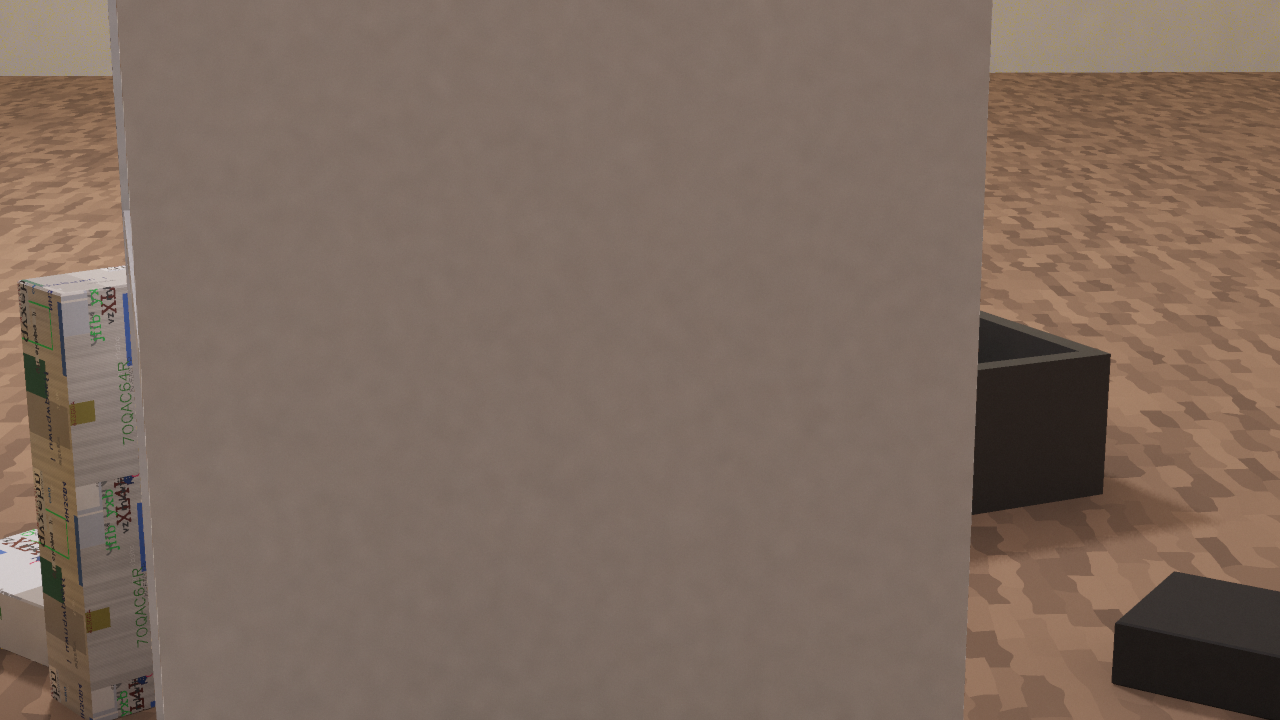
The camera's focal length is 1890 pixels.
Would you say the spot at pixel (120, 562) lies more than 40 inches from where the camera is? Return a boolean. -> False
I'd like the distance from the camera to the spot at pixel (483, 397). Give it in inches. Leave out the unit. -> 14.9
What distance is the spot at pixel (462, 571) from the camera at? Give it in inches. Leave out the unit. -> 15.2
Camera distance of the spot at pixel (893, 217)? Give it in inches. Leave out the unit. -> 15.5
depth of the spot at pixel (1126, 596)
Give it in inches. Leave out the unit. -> 33.0
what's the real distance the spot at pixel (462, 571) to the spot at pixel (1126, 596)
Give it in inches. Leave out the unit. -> 20.5
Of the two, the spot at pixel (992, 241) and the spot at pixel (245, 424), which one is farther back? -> spot at pixel (992, 241)
